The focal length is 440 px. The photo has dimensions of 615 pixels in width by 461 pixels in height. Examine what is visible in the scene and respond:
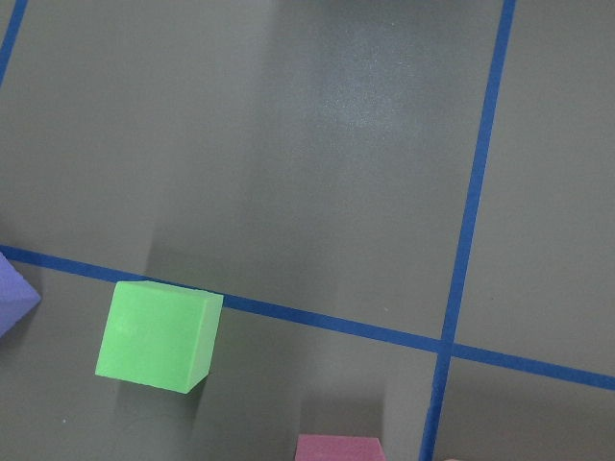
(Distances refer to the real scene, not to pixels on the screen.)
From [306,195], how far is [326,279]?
0.07 metres

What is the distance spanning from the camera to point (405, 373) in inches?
13.18

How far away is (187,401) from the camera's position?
1.101ft

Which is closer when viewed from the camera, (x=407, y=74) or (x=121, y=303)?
(x=121, y=303)

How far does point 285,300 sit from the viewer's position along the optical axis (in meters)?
0.34

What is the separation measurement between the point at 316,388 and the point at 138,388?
135mm

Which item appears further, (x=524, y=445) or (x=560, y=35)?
(x=560, y=35)

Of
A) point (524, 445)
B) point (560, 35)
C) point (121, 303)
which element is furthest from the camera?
point (560, 35)

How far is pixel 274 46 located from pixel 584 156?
0.26 meters

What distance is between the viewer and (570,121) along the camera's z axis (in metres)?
0.35

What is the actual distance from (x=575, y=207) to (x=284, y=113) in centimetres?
24.0

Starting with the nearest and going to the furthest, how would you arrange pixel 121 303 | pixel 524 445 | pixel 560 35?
pixel 121 303, pixel 524 445, pixel 560 35

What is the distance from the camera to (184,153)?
355mm

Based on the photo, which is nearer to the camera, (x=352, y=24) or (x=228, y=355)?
(x=228, y=355)

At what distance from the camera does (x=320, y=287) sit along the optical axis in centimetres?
34.2

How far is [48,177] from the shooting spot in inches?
13.99

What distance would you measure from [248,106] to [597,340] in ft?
1.07

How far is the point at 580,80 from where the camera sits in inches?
13.98

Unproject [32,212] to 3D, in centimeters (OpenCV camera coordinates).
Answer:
(-22.0, -1.3, 35.3)

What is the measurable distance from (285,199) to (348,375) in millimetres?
143

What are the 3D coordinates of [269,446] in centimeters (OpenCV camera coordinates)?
(-2.9, 16.2, 33.1)

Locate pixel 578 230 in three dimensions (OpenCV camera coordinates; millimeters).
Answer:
(210, 2, 343)

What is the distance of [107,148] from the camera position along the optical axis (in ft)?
1.17
